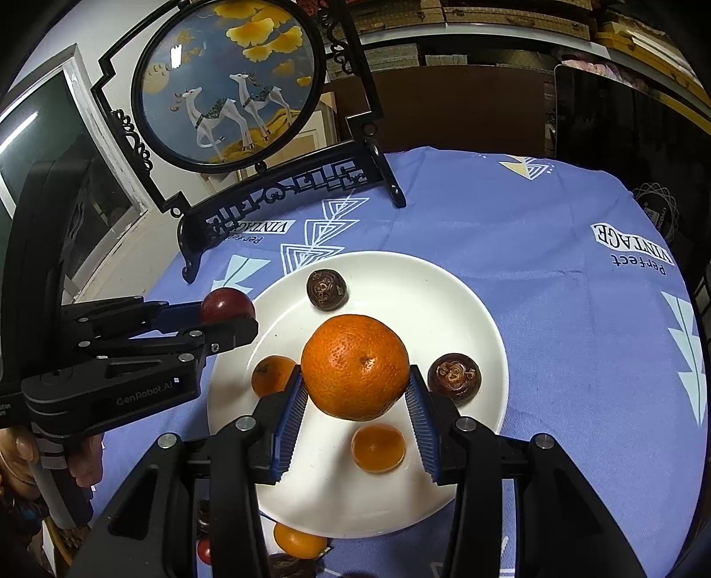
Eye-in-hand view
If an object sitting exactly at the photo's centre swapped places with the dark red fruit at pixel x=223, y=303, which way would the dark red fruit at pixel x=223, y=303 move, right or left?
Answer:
Right
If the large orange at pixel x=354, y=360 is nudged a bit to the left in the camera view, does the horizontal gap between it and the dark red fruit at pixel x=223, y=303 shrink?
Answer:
Yes
